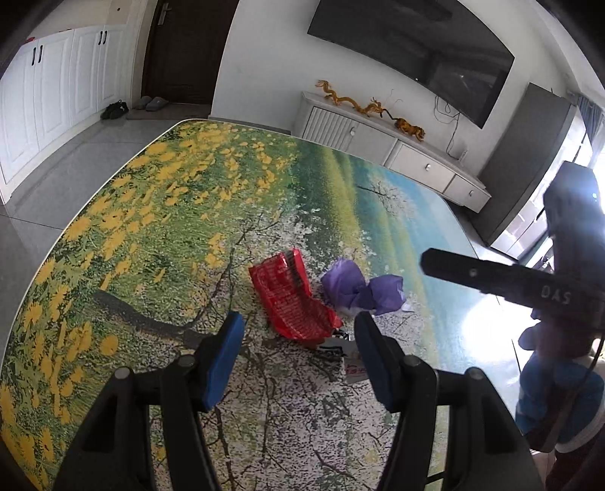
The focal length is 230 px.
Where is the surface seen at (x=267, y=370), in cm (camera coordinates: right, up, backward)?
(-2.1, -7.4, -13.4)

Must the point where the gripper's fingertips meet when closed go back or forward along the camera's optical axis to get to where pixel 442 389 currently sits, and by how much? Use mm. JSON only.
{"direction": "back", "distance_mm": 70}

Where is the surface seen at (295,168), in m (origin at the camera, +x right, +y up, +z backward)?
(-0.005, 0.123, -0.316)

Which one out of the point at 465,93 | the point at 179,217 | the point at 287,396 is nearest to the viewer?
the point at 287,396

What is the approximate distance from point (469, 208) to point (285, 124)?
1890mm

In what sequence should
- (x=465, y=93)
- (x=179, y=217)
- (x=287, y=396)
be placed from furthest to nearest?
(x=465, y=93), (x=179, y=217), (x=287, y=396)

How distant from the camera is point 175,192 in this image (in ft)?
0.71

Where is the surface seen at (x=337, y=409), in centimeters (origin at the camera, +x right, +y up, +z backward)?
(2.5, -10.2, -12.7)

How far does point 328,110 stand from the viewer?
1126 mm

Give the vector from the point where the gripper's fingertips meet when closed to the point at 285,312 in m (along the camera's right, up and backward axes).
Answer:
(-0.009, -0.005, -0.025)

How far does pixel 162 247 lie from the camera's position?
16.9 cm

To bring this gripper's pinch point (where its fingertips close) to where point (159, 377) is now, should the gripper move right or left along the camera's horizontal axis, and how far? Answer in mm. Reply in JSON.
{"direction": "left", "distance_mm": 51}

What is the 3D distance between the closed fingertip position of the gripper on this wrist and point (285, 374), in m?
0.04

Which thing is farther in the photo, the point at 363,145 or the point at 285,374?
the point at 363,145

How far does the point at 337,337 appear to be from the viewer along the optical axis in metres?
0.15

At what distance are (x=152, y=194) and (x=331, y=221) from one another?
0.655 ft

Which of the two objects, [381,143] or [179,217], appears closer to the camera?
[179,217]

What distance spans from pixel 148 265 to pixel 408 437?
0.19 metres

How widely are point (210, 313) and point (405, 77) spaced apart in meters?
1.80

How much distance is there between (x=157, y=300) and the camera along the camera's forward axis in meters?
0.14

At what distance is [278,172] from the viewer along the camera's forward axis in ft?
0.97

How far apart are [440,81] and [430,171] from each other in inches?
28.47

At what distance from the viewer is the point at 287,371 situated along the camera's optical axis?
13.8 centimetres

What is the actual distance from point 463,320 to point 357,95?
156.9 cm

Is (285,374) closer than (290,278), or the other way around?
(285,374)

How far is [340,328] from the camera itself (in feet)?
0.55

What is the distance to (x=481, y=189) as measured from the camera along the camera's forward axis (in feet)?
4.94
